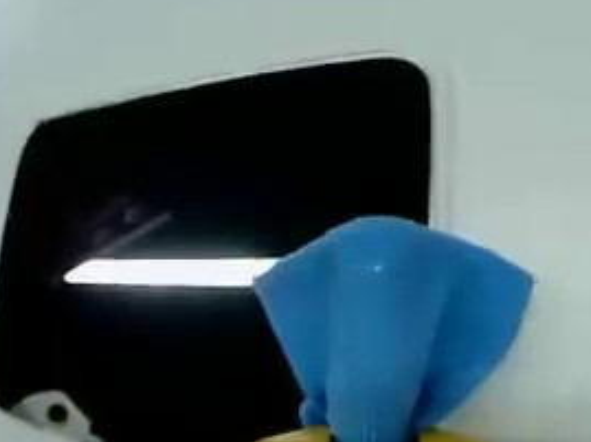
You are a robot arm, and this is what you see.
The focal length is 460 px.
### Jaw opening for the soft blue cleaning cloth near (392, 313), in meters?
Roughly 0.055 meters.

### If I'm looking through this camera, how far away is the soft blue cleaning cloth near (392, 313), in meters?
Close to 0.101 meters.

